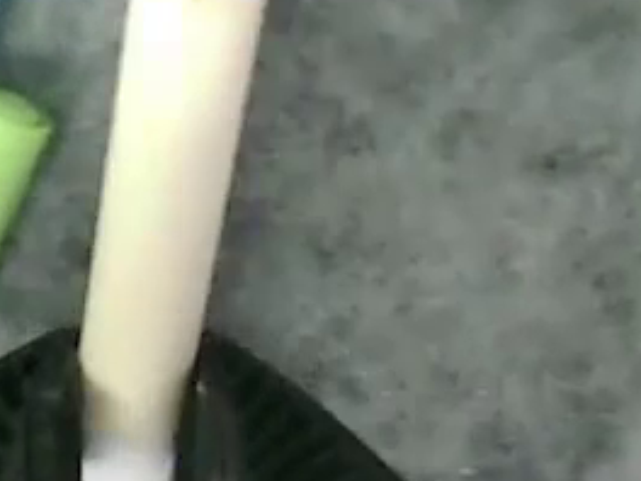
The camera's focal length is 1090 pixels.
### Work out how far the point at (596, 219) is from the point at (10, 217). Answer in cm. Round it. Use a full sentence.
The actual distance between the point at (596, 219) and the point at (10, 217) is close to 6 cm.

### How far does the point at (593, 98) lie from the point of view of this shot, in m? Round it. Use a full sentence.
In this image, the depth of the point at (593, 98) is roughly 0.11 m.

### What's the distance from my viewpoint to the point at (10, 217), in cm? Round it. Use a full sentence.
The distance from the camera to the point at (10, 217) is 10 cm.

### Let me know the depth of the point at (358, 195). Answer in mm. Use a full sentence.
The z-distance from the camera to the point at (358, 195) is 114 mm.

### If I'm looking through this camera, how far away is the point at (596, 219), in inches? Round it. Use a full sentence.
Seen from the camera, the point at (596, 219) lies at a depth of 5 in.

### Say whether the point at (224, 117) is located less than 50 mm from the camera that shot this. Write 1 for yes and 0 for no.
0

